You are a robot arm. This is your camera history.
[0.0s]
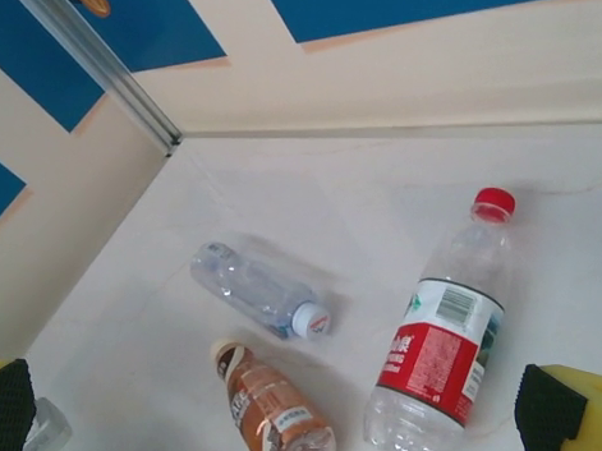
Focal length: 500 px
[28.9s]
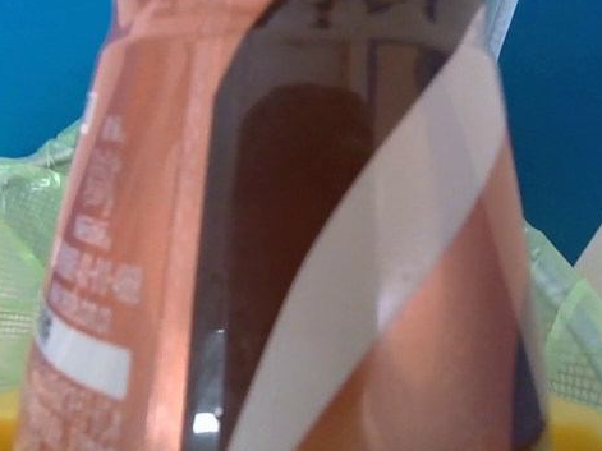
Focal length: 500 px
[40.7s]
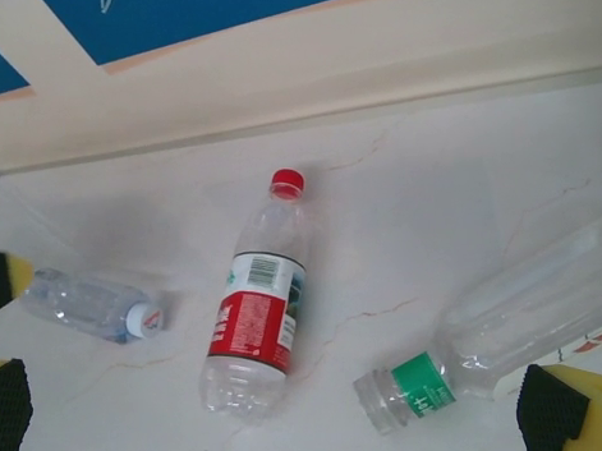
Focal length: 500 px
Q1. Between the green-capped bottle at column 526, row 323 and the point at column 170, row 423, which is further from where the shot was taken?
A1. point at column 170, row 423

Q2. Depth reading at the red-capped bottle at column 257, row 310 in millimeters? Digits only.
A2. 393

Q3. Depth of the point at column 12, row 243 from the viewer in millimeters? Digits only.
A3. 673

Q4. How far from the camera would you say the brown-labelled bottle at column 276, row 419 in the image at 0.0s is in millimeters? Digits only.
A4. 374

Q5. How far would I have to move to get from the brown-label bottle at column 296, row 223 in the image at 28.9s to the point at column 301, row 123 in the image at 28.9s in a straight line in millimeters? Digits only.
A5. 10

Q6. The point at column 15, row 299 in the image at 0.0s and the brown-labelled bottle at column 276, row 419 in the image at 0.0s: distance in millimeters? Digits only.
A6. 568

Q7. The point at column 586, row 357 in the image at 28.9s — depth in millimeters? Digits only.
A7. 166

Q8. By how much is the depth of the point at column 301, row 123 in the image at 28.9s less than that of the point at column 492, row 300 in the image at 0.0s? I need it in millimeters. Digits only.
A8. 322

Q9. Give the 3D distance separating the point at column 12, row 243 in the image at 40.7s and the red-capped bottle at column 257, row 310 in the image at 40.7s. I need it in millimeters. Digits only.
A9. 465

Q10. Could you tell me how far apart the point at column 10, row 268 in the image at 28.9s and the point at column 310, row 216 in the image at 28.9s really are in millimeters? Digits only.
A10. 207

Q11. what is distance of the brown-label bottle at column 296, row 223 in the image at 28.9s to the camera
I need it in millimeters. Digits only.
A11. 51

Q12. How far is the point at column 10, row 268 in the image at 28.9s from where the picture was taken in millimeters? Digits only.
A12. 212

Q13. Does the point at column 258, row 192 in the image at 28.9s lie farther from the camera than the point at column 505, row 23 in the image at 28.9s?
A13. No.

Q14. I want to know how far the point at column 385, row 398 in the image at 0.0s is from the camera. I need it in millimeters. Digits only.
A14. 356

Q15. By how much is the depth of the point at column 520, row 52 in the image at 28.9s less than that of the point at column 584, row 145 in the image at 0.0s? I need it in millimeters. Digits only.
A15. 209

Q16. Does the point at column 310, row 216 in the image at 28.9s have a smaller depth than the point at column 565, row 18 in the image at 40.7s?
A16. Yes.

